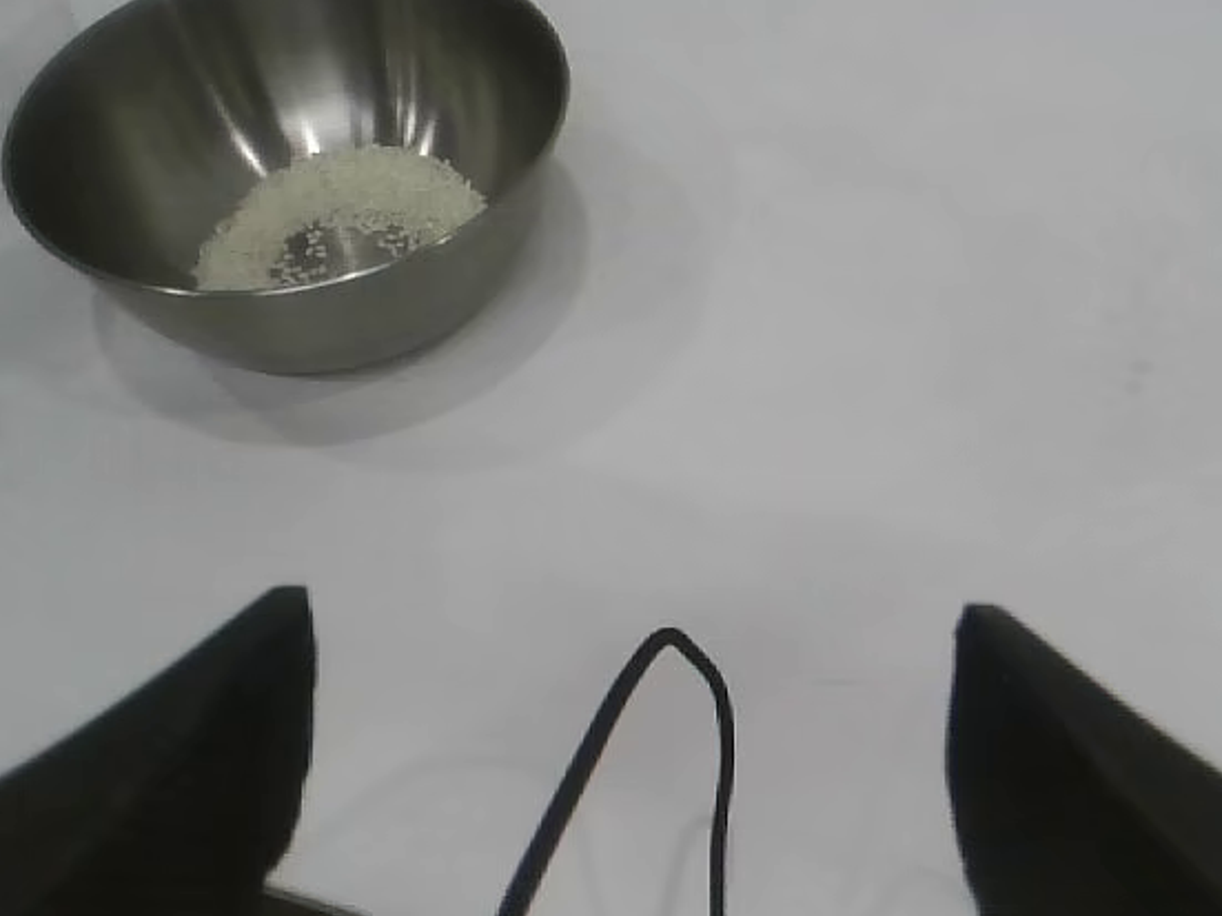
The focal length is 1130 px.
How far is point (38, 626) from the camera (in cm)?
39.1
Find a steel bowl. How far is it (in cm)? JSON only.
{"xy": [251, 65], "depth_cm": 51.5}
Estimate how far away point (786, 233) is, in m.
0.521
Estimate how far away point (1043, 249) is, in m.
0.514
